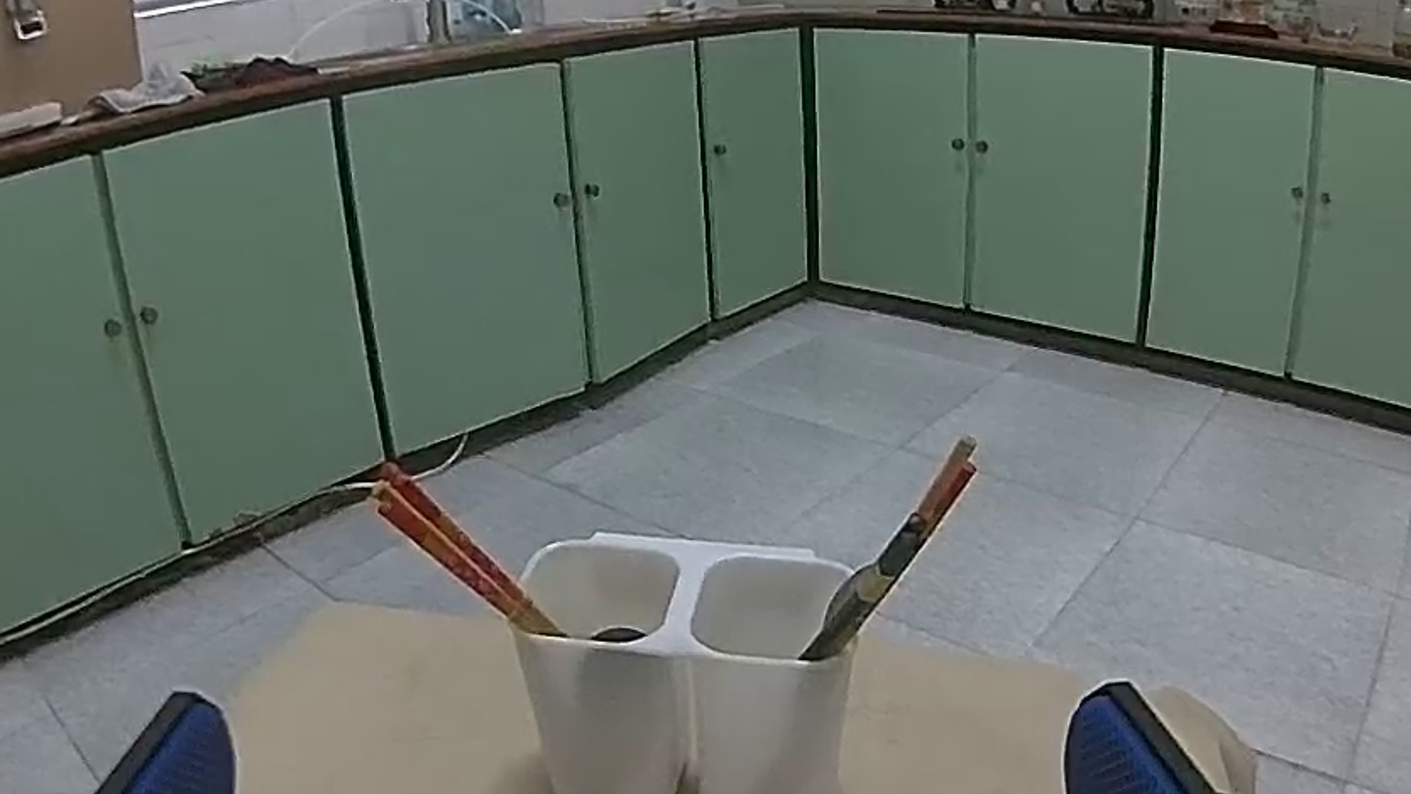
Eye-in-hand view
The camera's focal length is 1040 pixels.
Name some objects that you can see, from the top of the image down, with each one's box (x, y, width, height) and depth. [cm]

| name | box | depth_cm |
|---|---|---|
| wooden door | [812, 30, 157, 276] | 255.9 |
| wooden door | [697, 30, 112, 287] | 246.5 |
| wooden door | [969, 34, 185, 308] | 220.3 |
| wooden door | [565, 41, 146, 340] | 218.5 |
| wooden door | [1145, 49, 171, 325] | 189.5 |
| wooden door | [343, 63, 244, 391] | 188.5 |
| wooden door | [102, 102, 280, 440] | 157.9 |
| red chopsticks | [374, 462, 189, 175] | 38.3 |

